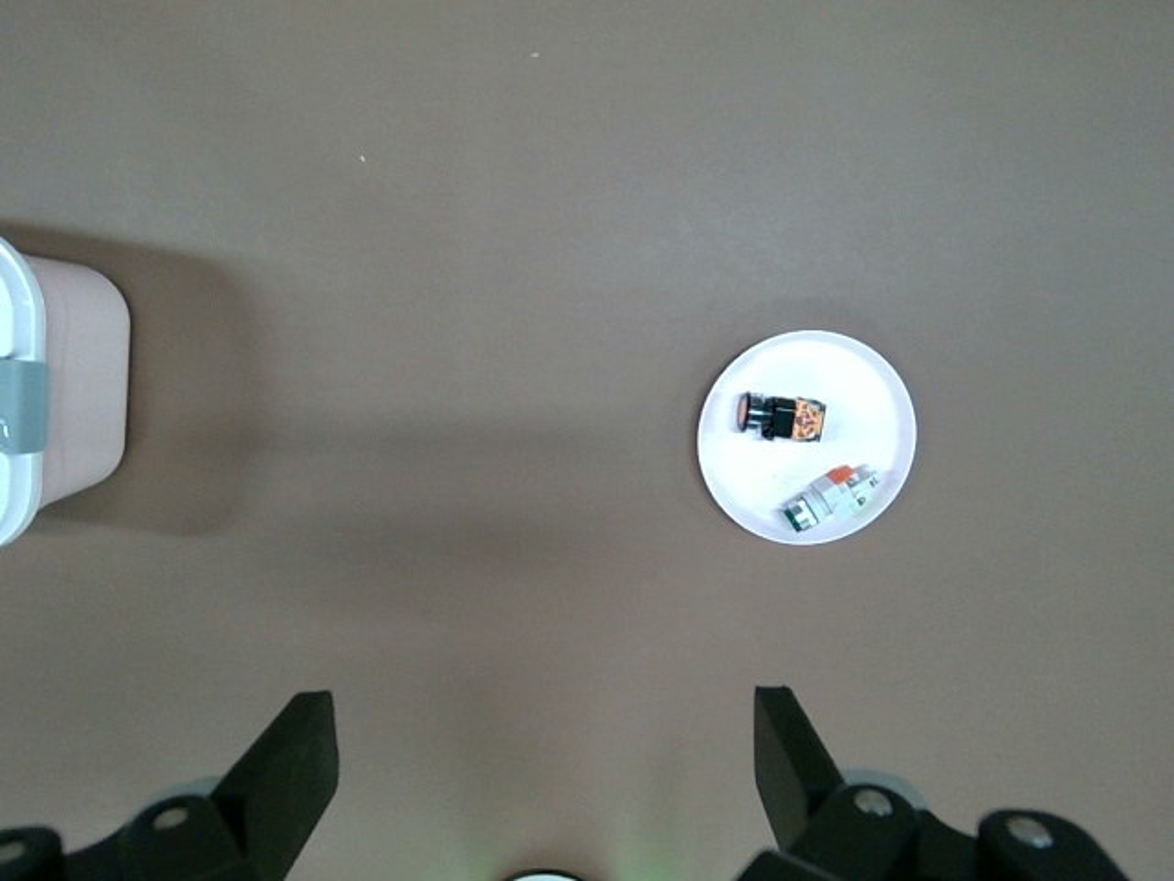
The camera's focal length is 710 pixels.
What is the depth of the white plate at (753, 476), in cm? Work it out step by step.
True size ≈ 18.5 cm
Opposite edges: (729, 515), (883, 360)
Size in pixels = √((883 - 729)² + (515 - 360)²) = 218 px
Distance = focal length × true size / size in pixels = 710 × 18.5 / 218 = 60.3 cm
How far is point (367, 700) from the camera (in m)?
0.679
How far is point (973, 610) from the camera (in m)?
0.638
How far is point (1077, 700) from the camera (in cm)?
64.6
